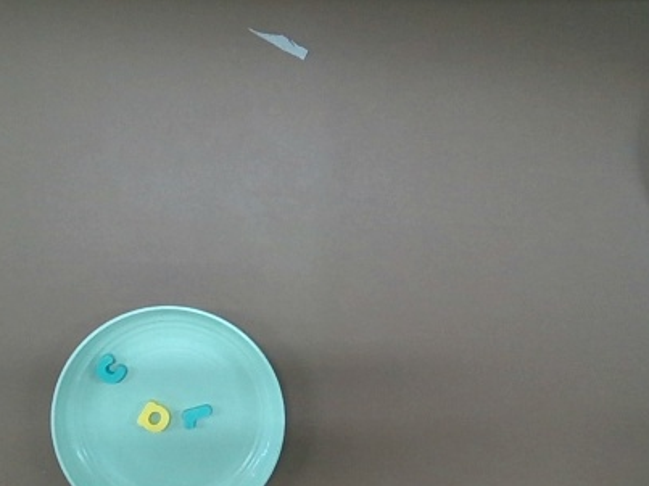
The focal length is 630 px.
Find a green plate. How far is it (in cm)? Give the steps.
Pixel: (182, 475)
Edges: (52, 420), (284, 420)
Apparent size = 284 - 52 = 232 px
True size ≈ 19.8 cm
Distance = focal length * true size / apparent size = 630 * 19.8 / 232 = 53.8 cm
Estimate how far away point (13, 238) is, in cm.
54.5
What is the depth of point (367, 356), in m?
0.56
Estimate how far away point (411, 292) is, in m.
0.56
